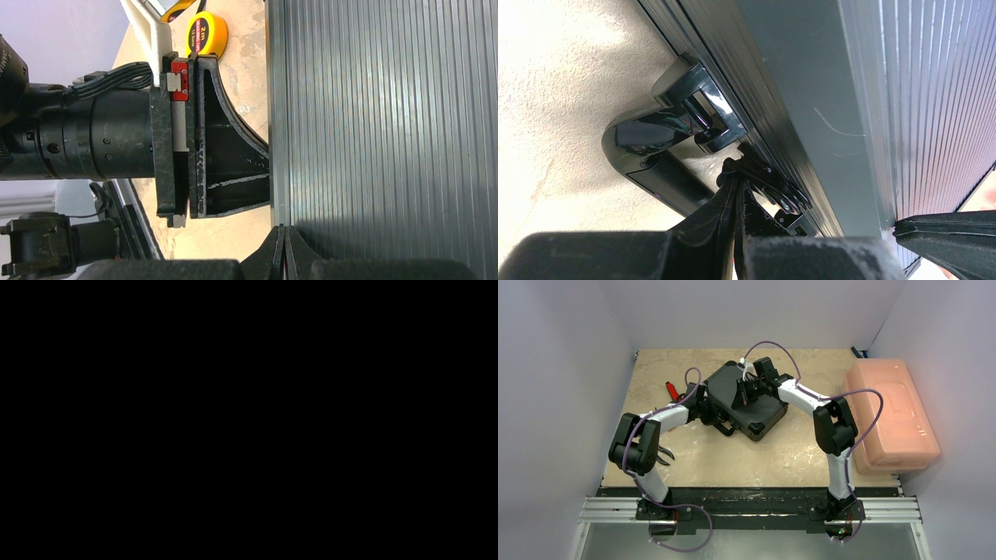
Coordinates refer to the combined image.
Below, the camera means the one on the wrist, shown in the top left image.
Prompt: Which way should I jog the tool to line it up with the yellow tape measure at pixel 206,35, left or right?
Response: Confirmed: left.

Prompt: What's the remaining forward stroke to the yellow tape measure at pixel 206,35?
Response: About 0.251 m, forward only.

